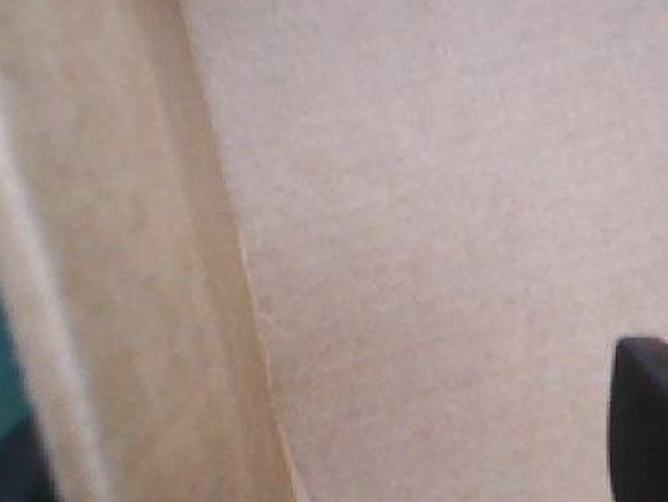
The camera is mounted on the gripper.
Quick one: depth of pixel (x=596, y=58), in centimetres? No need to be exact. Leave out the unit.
19

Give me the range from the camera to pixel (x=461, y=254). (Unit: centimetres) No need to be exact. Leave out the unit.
20

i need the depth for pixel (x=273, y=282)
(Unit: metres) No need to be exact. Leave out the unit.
0.20

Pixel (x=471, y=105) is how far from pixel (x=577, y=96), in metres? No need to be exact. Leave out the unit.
0.02

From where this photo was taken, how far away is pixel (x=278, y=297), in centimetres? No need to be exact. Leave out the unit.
20

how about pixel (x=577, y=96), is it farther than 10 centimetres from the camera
Yes.

